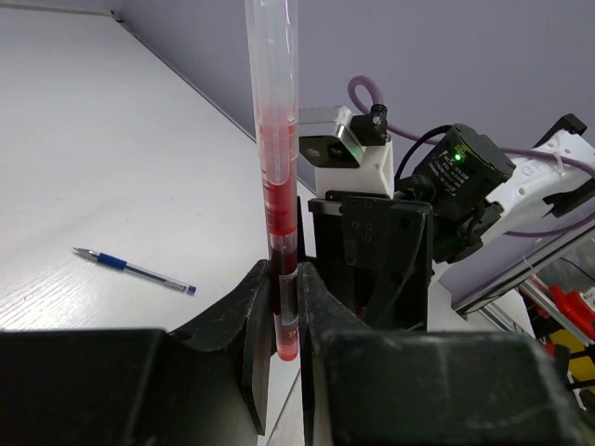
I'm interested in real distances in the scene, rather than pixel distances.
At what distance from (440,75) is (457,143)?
18.47 inches

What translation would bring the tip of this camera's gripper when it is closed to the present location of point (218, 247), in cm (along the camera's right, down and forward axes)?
(-10.9, 1.1, 36.6)

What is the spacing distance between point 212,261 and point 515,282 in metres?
0.642

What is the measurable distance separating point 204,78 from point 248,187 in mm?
332

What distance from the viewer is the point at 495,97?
0.637m

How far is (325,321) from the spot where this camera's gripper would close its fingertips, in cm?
6.7

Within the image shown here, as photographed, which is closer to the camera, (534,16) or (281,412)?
(281,412)

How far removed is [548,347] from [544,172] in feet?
2.241

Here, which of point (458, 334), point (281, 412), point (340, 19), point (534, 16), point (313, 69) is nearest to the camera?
point (458, 334)

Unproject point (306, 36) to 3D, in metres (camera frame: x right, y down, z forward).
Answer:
(0.012, -0.374, 0.706)

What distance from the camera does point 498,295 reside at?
2.571 ft

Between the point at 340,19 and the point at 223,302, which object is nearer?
the point at 223,302

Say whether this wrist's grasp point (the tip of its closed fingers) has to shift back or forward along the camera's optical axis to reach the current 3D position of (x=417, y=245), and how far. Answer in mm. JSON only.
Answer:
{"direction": "forward", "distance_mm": 63}

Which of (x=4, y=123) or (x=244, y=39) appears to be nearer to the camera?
(x=4, y=123)

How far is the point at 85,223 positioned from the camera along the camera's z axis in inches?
16.28

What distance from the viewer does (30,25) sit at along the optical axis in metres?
0.582

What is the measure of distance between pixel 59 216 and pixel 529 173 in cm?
51.5

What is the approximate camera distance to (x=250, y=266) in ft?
1.743

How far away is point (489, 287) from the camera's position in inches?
30.99

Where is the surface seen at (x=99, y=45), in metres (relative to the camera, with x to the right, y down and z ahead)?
(-0.371, -0.339, 0.666)

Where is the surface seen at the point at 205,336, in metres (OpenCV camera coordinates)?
(-0.019, 0.022, 0.073)

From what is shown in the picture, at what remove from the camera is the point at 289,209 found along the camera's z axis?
0.101 m

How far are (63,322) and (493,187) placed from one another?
38.4cm

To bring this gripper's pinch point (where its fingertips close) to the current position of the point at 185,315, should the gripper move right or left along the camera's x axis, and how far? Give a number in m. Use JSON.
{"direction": "left", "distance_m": 0.125}

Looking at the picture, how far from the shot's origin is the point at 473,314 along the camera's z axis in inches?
34.29

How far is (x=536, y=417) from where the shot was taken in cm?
3.0

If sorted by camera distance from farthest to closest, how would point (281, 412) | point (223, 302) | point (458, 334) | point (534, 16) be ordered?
1. point (534, 16)
2. point (281, 412)
3. point (223, 302)
4. point (458, 334)
